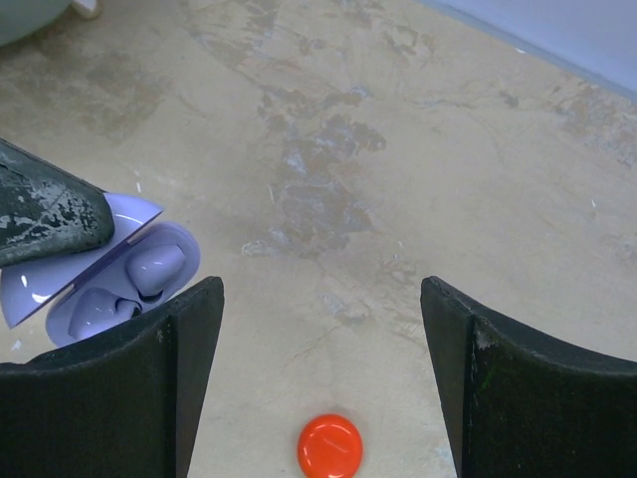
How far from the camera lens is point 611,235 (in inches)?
14.94

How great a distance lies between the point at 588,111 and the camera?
16.42 inches

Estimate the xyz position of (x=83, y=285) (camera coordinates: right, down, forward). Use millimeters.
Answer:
(-68, 11, 108)

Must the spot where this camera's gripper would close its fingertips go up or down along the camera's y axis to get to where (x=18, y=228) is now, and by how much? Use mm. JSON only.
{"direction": "up", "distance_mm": 19}

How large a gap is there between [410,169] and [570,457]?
328mm

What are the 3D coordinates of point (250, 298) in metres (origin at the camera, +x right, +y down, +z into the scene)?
(-0.062, 0.045, 0.323)

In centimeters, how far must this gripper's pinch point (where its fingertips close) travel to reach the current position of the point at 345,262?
19.2

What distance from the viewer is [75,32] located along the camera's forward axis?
0.368 m

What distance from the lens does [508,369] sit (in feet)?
0.262

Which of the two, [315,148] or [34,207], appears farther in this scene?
[315,148]

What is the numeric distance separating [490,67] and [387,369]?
0.334 meters

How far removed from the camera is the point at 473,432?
3.89 inches

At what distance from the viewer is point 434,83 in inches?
15.82

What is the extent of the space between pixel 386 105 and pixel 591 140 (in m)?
0.223

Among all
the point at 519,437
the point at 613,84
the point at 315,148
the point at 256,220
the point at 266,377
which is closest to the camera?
the point at 519,437

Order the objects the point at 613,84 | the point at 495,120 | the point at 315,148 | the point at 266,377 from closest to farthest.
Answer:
the point at 266,377 → the point at 315,148 → the point at 495,120 → the point at 613,84

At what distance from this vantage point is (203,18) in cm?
39.0

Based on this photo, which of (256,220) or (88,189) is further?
(256,220)

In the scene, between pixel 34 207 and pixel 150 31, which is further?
pixel 150 31

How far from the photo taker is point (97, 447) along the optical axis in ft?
0.230

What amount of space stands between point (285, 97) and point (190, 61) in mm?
98

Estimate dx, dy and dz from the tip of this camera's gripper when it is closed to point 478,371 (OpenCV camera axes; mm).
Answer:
(39, 15, -54)

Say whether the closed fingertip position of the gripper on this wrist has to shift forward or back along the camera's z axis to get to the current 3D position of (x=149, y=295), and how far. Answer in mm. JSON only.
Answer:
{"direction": "back", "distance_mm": 33}

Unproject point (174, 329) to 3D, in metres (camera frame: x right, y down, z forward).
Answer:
(-0.039, 0.022, 0.101)

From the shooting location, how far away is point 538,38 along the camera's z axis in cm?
43.2

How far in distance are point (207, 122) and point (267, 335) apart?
0.200 m

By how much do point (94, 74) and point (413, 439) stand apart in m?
0.427
